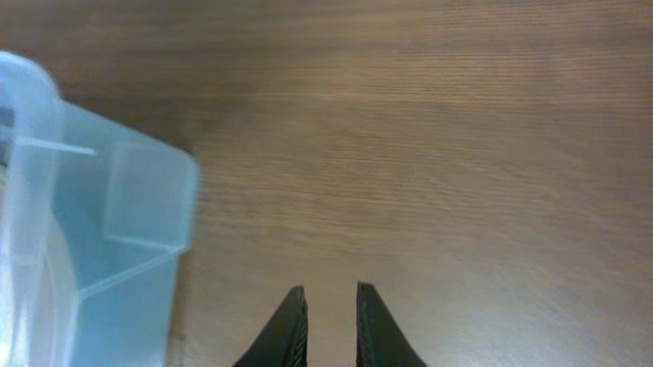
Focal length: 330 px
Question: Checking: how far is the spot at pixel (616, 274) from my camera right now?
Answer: 20.0 centimetres

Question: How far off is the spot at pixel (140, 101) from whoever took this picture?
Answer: 26.7 centimetres

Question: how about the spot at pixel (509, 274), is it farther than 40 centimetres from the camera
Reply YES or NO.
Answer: NO

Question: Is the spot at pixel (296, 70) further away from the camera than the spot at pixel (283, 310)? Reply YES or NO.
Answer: YES

